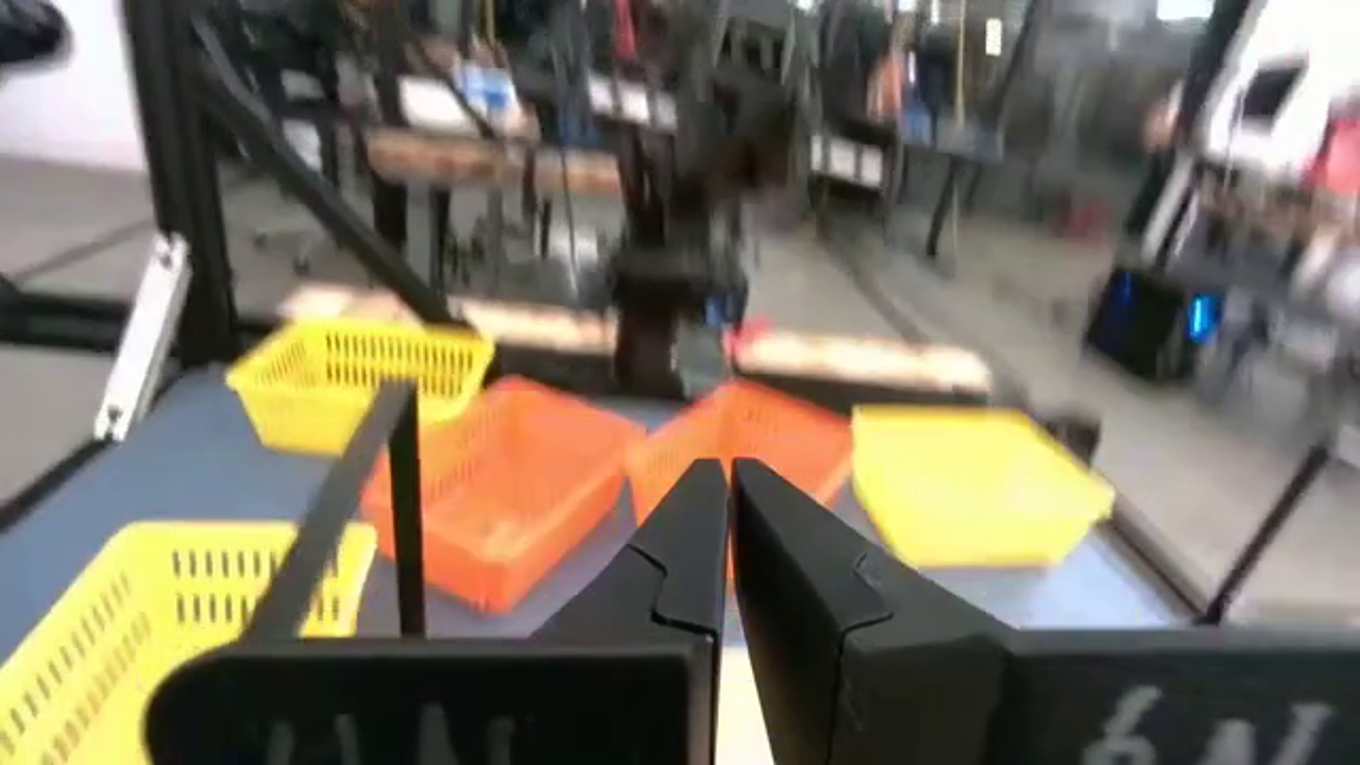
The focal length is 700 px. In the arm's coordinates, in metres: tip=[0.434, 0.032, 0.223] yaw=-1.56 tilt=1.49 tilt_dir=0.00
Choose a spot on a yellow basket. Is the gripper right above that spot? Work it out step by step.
Yellow basket: at (158, 602)
Where the gripper would land: below the image
Offset right in the image ≈ -0.230 m
Offset up in the image ≈ 0.158 m
Image right, in the arm's axes = (cos(yaw), sin(yaw)) = (cos(-1.56), sin(-1.56)) = (0.011, -1.000)
Image up, in the arm's axes = (-sin(yaw), cos(yaw)) = (1.000, 0.011)
Move = offset right × image right + offset up × image up = -0.230 × (0.011, -1.000) + 0.158 × (1.000, 0.011) = (0.155, 0.232) m
Goal = tip + move = (0.434, 0.032) + (0.155, 0.232) = (0.589, 0.264) m
Distance to move = √(0.155² + 0.232²) = 0.279 m
Lined up (within 0.02 m)? 0.279 ≥ 0.02, so no
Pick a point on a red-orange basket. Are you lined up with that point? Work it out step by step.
Red-orange basket: at (749, 423)
Where the gripper would land: below the image
Offset right in the image ≈ 0.074 m
Offset up in the image ≈ 0.390 m
Image right, in the arm's axes = (cos(yaw), sin(yaw)) = (cos(-1.56), sin(-1.56)) = (0.011, -1.000)
Image up, in the arm's axes = (-sin(yaw), cos(yaw)) = (1.000, 0.011)
Move = offset right × image right + offset up × image up = 0.074 × (0.011, -1.000) + 0.390 × (1.000, 0.011) = (0.391, -0.070) m
Goal = tip + move = (0.434, 0.032) + (0.391, -0.070) = (0.825, -0.038) m
Distance to move = √(0.391² + (-0.070)²) = 0.397 m
Lined up (within 0.02 m)? 0.397 ≥ 0.02, so no
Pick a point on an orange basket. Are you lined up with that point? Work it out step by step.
Orange basket: at (521, 464)
Where the gripper would land: below the image
Offset right in the image ≈ -0.092 m
Offset up in the image ≈ 0.335 m
Image right, in the arm's axes = (cos(yaw), sin(yaw)) = (cos(-1.56), sin(-1.56)) = (0.011, -1.000)
Image up, in the arm's axes = (-sin(yaw), cos(yaw)) = (1.000, 0.011)
Move = offset right × image right + offset up × image up = -0.092 × (0.011, -1.000) + 0.335 × (1.000, 0.011) = (0.334, 0.096) m
Goal = tip + move = (0.434, 0.032) + (0.334, 0.096) = (0.768, 0.128) m
Distance to move = √(0.334² + 0.096²) = 0.348 m
Lined up (within 0.02 m)? 0.348 ≥ 0.02, so no
